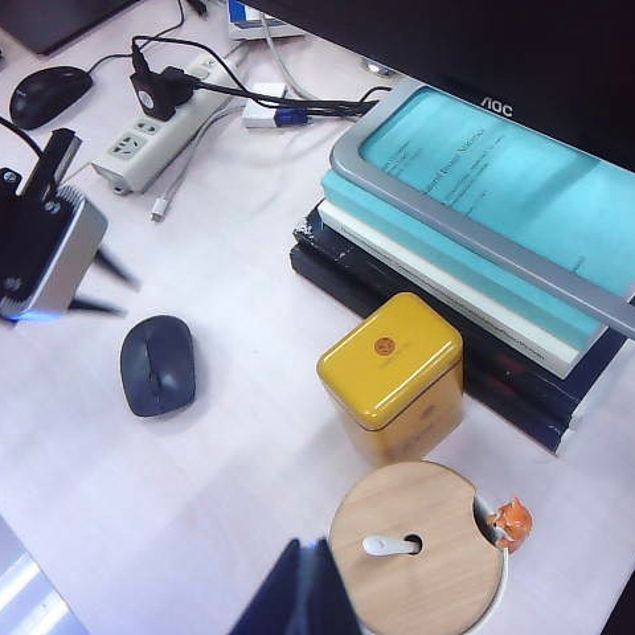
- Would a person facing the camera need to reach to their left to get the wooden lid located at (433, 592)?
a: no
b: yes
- b
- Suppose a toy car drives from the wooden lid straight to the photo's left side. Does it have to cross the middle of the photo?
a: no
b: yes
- b
